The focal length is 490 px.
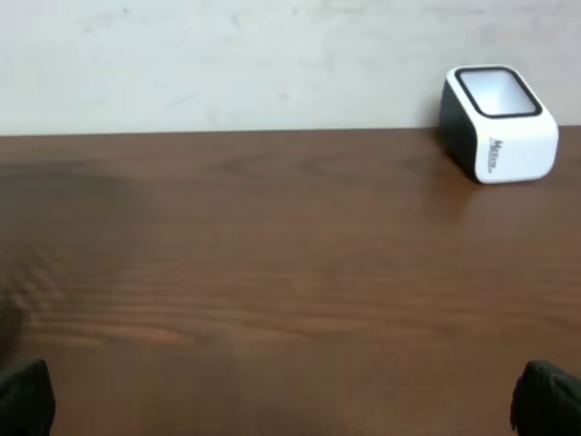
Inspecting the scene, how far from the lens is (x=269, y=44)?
550 millimetres

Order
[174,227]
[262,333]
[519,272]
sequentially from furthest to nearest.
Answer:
1. [174,227]
2. [519,272]
3. [262,333]

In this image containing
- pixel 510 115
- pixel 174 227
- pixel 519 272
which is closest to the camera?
pixel 519 272

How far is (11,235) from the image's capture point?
1.331ft

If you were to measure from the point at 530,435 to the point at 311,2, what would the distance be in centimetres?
51.9

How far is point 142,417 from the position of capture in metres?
0.263

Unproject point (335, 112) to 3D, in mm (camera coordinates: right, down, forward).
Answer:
(55, -130, 598)

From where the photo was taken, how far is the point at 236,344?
309 millimetres

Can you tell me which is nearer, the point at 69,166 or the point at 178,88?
the point at 69,166

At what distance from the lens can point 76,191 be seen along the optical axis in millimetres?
468

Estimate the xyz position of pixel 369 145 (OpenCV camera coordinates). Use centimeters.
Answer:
(9.1, -8.4, 56.4)

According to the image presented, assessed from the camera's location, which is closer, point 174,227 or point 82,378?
point 82,378

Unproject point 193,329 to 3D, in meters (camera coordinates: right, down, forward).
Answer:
(-0.064, 0.073, 0.319)

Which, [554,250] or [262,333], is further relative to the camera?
[554,250]

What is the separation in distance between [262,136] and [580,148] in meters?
0.372

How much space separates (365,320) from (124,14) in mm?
422

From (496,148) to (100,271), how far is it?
371 mm

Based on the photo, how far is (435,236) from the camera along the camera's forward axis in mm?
414

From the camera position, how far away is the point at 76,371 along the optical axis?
28.8cm

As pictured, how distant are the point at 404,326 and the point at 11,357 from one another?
251 millimetres

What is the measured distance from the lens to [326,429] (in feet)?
0.852

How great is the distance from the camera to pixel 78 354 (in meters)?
0.298

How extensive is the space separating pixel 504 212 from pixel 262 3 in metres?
0.332
